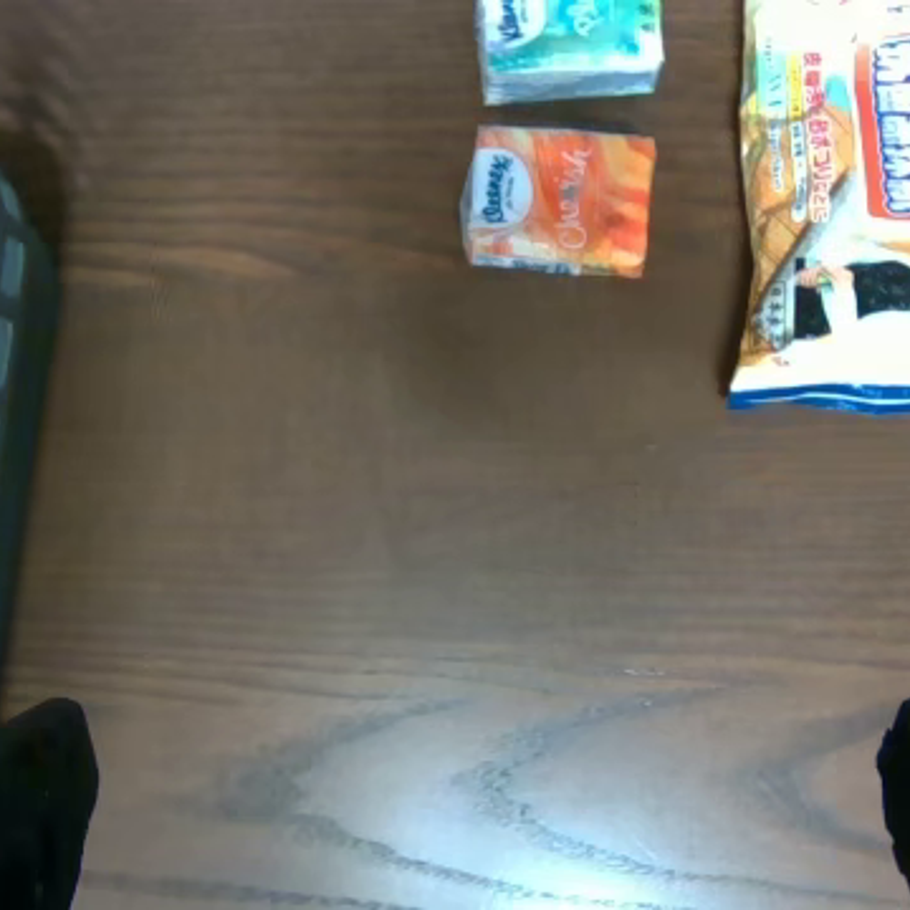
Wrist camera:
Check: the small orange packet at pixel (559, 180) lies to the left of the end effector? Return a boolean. False
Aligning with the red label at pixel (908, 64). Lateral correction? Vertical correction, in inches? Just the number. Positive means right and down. [6.7, -2.8]
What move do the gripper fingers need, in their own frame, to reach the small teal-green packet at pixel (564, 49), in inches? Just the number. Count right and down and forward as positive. [1.4, -2.9, 11.9]
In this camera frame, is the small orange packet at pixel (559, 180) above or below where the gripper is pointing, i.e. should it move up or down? up
